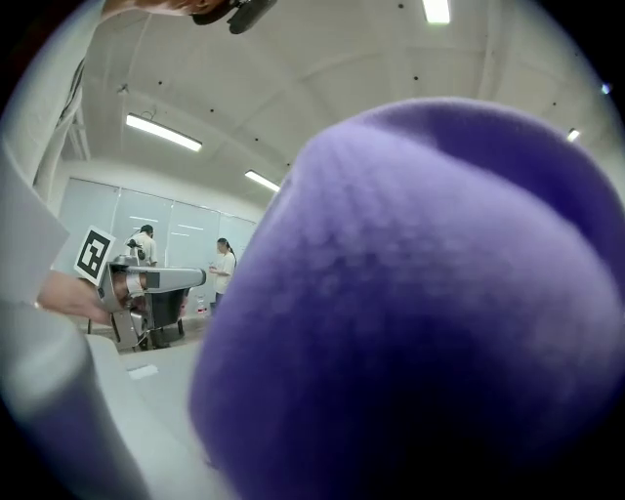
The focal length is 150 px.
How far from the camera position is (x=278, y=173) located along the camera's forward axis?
3.434 m

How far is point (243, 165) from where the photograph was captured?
3.053 m

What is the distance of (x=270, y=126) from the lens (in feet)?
7.013

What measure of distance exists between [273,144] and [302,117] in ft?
2.762

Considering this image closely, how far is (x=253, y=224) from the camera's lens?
3.768 meters

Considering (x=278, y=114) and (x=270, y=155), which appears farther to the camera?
(x=270, y=155)

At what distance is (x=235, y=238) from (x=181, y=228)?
1.233 meters

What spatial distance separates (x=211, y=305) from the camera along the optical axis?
257.8 cm

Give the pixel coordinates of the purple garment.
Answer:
(419, 313)

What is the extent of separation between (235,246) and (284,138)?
2.595m

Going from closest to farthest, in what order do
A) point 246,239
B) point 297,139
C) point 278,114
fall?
point 278,114, point 297,139, point 246,239

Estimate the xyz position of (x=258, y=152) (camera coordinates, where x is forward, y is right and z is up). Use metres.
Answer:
(2.697, -1.167, 2.090)

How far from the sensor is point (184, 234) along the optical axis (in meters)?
2.374

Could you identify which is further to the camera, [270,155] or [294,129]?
[270,155]

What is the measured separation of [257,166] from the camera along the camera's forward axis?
10.333ft

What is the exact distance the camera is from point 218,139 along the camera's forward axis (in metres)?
2.142

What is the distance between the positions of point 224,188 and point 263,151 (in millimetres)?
1332

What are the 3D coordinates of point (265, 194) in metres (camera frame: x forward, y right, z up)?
(4.189, -1.454, 1.702)
